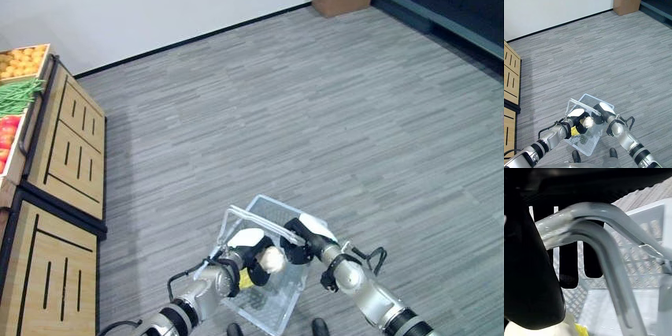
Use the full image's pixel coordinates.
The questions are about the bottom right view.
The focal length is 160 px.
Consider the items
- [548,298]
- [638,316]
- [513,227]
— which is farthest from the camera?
[638,316]

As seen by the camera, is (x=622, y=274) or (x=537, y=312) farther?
(x=622, y=274)

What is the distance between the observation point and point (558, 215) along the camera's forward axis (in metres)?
0.090

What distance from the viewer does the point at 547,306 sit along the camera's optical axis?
76 millimetres

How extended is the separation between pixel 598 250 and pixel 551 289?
0.045 m

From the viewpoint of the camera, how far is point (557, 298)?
0.080m

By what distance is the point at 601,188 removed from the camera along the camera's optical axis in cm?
6.7

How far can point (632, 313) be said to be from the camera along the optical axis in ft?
0.452

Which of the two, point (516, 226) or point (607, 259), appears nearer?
point (516, 226)

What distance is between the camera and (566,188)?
0.061 m

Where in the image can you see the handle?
[621,284]

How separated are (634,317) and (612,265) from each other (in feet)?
0.180

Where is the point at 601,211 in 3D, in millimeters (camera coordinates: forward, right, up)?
(89, 7, 21)

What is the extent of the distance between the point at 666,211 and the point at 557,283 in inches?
10.10

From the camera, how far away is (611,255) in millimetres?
111

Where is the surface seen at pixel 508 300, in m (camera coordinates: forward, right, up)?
(0.066, -0.035, -0.021)

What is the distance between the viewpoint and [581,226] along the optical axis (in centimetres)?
9.4

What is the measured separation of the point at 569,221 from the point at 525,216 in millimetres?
35
